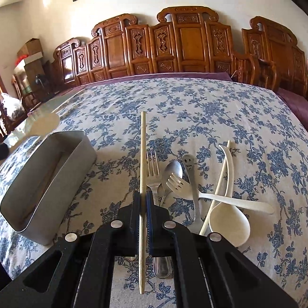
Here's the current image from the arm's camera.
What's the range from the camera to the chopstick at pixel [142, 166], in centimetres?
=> Approximately 14.7 cm.
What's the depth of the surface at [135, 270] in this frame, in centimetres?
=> 12.3 cm, roughly.
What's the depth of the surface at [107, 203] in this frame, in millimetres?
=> About 191 mm.
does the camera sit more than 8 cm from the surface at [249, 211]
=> Yes.
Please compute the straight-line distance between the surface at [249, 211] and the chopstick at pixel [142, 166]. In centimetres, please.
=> approx 15.3 cm
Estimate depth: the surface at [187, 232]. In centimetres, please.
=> The depth is 7.1 cm.
